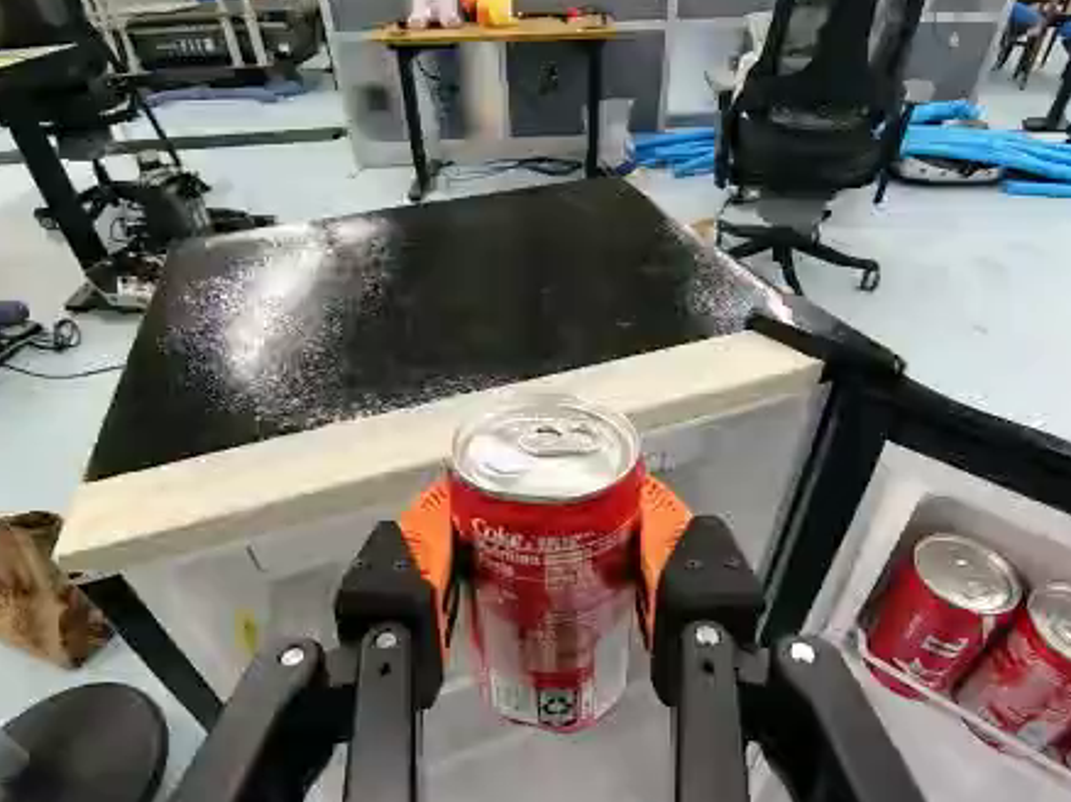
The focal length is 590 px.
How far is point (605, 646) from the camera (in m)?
0.192
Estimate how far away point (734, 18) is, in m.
2.921
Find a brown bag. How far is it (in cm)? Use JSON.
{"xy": [25, 605], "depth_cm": 102.9}
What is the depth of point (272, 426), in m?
0.338
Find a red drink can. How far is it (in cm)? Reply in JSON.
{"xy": [575, 619], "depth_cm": 17.9}
